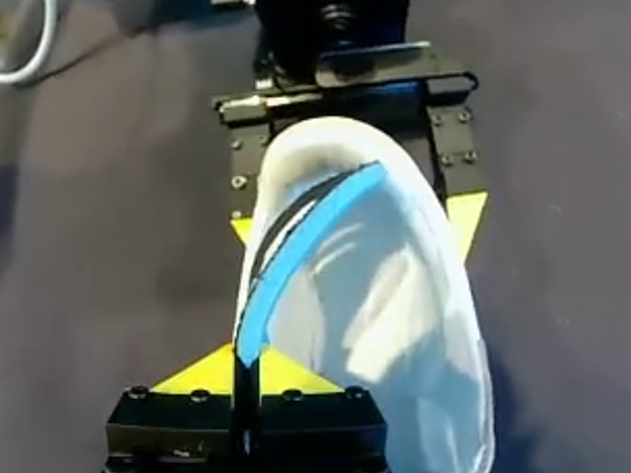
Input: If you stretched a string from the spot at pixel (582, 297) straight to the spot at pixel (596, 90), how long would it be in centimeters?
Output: 12.7
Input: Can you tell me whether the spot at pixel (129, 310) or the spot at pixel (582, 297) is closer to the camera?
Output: spot at pixel (582, 297)
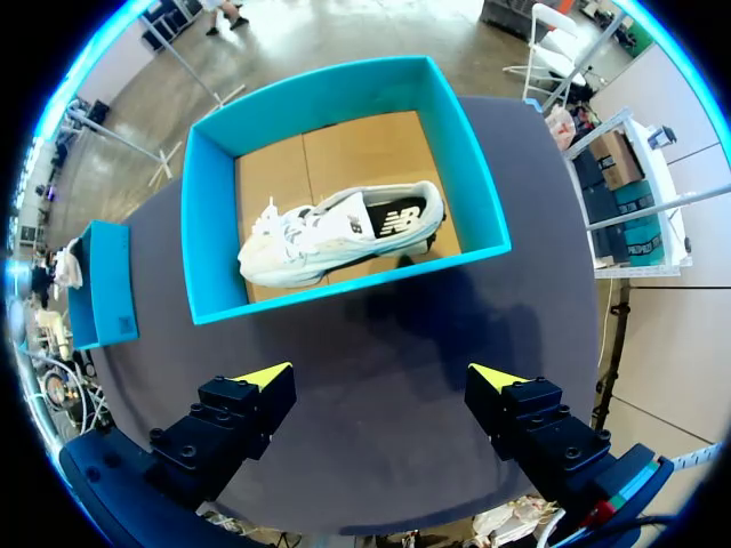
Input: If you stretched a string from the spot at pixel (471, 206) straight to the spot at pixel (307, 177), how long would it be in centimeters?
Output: 25.9
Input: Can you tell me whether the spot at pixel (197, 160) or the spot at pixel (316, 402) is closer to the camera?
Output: spot at pixel (197, 160)
